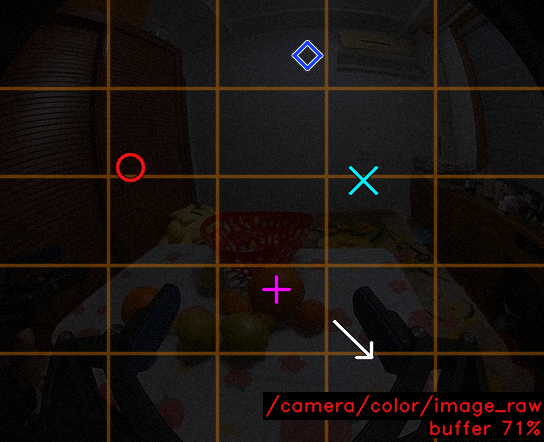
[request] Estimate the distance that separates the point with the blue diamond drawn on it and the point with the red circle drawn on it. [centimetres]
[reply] 206
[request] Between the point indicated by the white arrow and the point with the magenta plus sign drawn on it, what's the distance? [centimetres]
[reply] 17
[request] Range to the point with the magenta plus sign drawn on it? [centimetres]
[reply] 29
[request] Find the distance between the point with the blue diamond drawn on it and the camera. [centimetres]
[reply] 168
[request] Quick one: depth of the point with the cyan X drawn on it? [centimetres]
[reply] 206
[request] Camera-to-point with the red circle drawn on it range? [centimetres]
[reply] 87
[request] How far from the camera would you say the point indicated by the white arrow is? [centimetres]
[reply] 21
